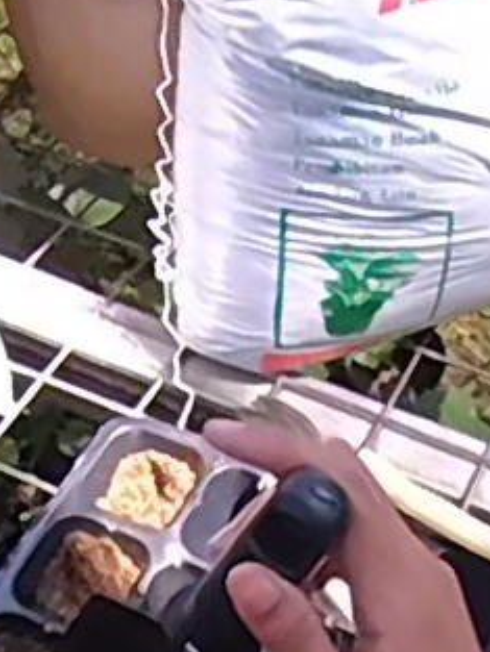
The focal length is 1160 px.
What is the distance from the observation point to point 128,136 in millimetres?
672

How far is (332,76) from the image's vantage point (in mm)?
481

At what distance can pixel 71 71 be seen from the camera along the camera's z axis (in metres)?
0.652

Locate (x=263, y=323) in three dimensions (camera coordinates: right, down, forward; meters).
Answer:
(0.009, -0.001, 0.558)

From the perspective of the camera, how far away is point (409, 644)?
0.308 meters

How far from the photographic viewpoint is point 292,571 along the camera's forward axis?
0.305 meters

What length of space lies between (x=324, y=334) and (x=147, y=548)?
13.1 centimetres

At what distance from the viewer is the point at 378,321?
1.835 feet

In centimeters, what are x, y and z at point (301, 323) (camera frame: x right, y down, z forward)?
(2.7, -0.1, 55.8)

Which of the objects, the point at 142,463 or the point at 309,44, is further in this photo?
the point at 142,463

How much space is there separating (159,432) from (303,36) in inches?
7.90

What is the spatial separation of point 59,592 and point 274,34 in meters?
0.255

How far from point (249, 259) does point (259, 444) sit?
0.827 ft

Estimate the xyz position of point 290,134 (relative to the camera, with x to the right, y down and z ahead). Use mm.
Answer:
(20, -84, 504)

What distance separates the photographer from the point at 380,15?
0.472 metres

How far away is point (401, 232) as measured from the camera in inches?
20.60

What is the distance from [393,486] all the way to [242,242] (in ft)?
0.436

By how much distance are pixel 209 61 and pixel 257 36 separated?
0.128 ft

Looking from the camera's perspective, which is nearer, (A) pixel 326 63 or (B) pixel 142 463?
(A) pixel 326 63

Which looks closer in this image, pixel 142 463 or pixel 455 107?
pixel 455 107

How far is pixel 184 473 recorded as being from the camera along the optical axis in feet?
1.802
